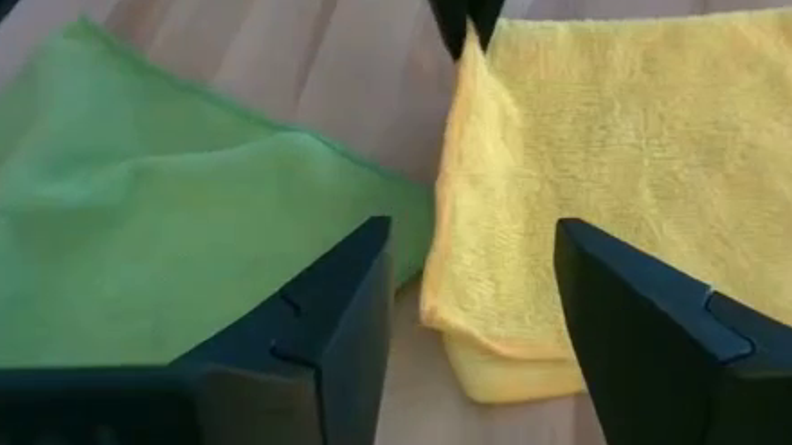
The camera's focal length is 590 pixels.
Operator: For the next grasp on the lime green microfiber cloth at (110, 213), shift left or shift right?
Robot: Going by the photo, left.
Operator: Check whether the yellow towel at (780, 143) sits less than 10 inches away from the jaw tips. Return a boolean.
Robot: True
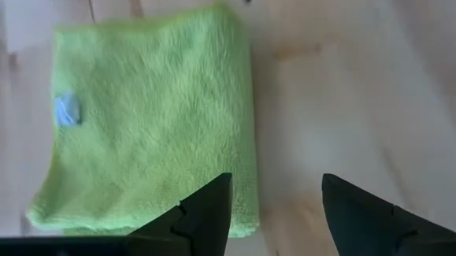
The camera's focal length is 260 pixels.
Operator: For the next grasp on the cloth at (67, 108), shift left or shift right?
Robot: Going by the photo, left.
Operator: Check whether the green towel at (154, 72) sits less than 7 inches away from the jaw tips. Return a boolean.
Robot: True
